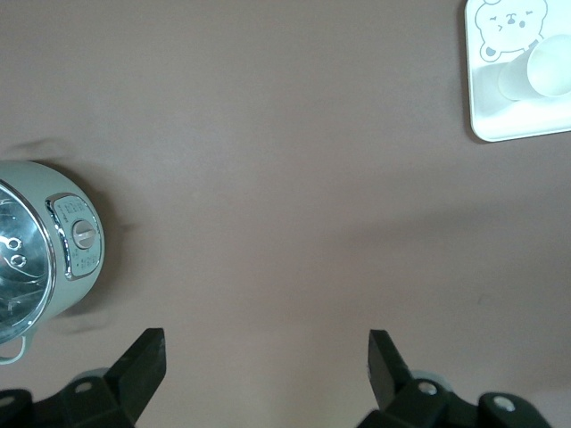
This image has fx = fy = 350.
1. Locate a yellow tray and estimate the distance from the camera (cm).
I don't see a yellow tray.
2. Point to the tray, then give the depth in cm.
x=500, y=126, 52 centimeters
